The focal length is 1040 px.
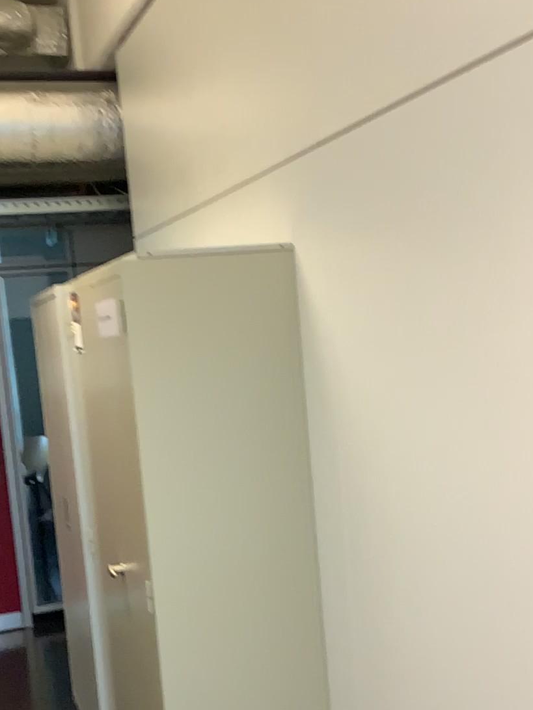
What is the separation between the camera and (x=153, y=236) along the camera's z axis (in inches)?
171

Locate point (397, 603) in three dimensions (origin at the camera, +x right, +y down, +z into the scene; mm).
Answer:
(324, 613, 2523)

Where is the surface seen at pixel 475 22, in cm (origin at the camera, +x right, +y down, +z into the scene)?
(39, -62, 200)

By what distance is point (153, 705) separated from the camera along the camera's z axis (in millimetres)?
2939

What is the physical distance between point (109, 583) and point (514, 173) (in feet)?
6.48

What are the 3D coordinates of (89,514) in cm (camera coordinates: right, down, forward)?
(-64, 58, 370)

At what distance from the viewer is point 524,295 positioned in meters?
1.91

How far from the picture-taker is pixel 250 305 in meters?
2.95

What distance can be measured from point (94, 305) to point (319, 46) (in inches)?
45.9

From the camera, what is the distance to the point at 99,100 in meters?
5.02

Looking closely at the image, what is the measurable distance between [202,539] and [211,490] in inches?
5.5

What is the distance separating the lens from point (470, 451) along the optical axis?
2.13m

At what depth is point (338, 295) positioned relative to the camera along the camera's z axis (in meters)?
2.71

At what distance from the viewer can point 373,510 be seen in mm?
2618

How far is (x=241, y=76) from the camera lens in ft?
10.7
